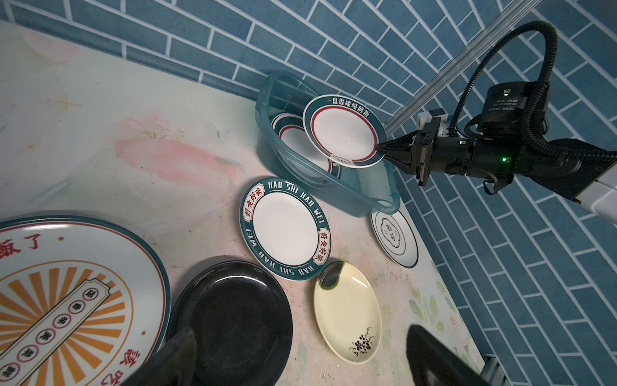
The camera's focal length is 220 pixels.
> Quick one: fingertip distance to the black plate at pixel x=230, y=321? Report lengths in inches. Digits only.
8.2
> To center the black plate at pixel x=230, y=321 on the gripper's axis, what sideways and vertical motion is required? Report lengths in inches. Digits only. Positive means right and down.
-3.3, 5.8
